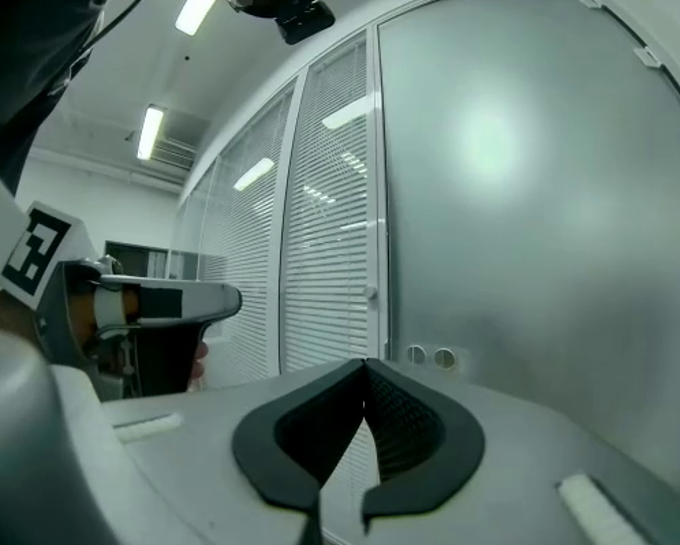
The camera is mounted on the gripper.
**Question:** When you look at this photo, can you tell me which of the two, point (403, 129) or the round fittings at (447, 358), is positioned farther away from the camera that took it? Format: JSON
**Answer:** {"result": "point (403, 129)"}

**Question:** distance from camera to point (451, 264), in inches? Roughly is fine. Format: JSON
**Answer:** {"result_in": 15}

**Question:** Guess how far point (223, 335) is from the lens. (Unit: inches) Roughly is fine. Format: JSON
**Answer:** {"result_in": 43}

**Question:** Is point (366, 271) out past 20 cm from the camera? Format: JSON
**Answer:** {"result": true}

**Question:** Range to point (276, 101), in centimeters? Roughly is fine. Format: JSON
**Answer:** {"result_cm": 99}

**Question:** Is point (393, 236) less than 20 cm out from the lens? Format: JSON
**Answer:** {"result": false}

